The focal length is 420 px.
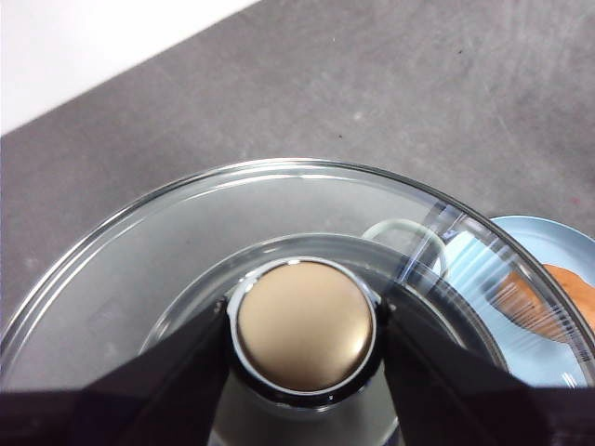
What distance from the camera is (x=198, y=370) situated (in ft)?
0.310

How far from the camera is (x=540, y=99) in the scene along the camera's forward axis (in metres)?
0.560

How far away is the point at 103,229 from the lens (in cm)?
18.2

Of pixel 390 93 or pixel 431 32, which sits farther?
pixel 431 32

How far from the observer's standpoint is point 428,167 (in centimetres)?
51.2

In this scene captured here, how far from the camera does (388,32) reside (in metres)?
0.641

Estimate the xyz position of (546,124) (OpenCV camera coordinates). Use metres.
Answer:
(0.306, -0.125, 0.538)

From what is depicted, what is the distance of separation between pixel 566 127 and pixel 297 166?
475mm

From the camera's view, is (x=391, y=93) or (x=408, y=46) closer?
(x=391, y=93)

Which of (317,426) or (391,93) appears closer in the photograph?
(317,426)

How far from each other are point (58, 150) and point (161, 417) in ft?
1.829

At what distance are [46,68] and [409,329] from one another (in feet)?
1.927

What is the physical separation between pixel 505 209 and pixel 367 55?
300 millimetres

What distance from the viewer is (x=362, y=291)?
0.112 m

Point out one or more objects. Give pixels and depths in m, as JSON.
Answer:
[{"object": "plate", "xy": [558, 252], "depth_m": 0.440}]

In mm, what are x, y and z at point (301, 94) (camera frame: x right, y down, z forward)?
(-4, -178, 580)

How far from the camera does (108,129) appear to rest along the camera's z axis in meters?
0.554

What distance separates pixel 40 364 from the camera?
0.167 meters
